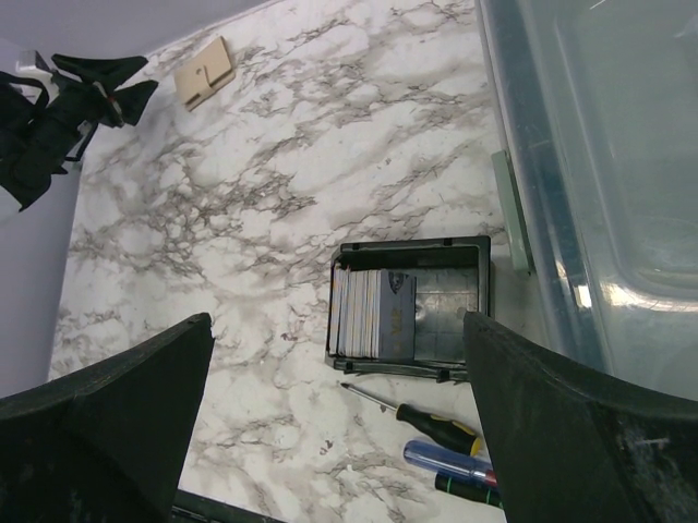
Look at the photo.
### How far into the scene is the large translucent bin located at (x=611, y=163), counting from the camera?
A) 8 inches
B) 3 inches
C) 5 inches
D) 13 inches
A

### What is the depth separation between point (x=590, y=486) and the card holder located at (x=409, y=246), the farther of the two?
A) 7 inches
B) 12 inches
B

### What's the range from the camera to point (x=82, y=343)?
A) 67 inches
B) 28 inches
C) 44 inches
B

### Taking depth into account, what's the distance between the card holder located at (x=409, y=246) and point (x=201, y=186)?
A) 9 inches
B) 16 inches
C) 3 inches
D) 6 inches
B

